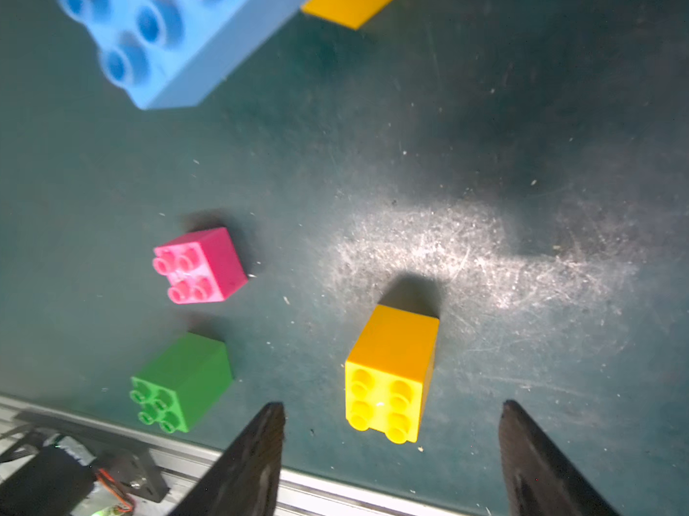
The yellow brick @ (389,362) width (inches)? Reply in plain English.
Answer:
Edge to edge, the yellow brick @ (389,362) spans 1.3 inches.
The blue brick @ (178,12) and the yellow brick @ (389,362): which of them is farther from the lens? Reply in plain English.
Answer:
When the blue brick @ (178,12) and the yellow brick @ (389,362) are compared by camera distance, the farther is the yellow brick.
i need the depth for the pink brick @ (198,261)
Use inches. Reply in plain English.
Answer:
Along the camera's viewing axis, the pink brick @ (198,261) is 6.4 inches out.
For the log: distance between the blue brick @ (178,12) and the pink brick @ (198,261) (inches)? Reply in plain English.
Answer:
From the blue brick @ (178,12) to the pink brick @ (198,261) it is 4.4 inches.
